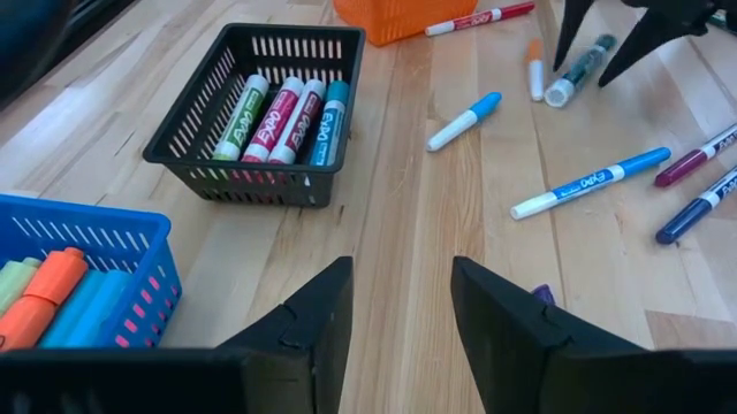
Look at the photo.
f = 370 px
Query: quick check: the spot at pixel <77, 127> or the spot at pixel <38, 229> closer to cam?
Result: the spot at pixel <38, 229>
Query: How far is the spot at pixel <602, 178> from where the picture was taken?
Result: about 25.2 cm
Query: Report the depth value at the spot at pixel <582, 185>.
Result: about 24.8 cm
